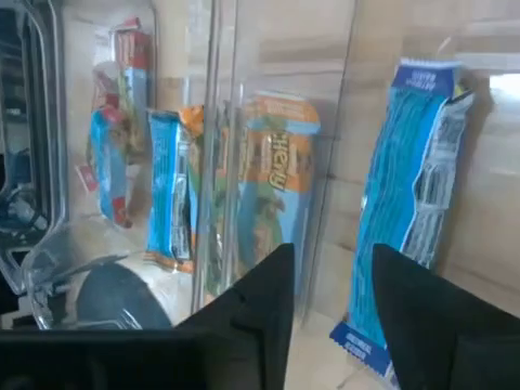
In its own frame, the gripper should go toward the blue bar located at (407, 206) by 0.03 m right and 0.00 m up.
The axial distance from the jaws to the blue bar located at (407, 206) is 0.03 m.
